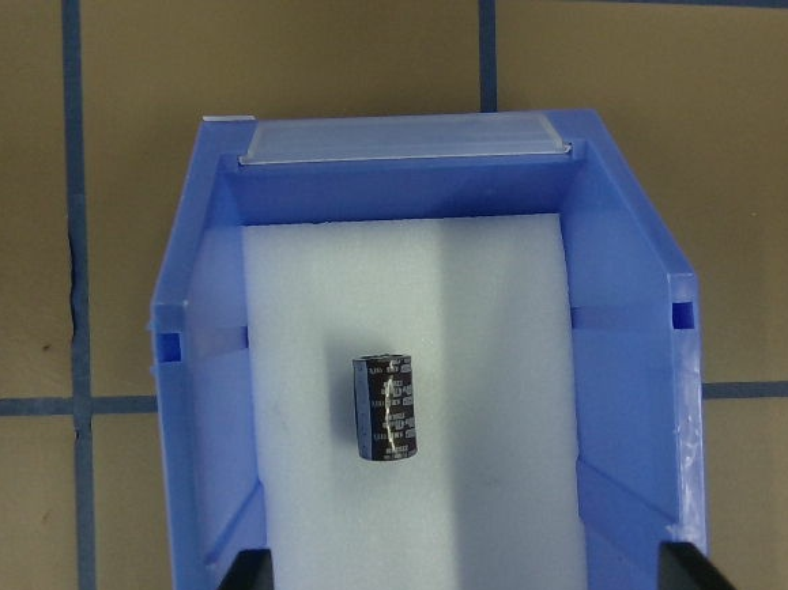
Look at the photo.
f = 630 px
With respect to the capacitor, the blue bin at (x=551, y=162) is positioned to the right in the frame.
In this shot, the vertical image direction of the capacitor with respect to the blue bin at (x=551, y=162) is down.
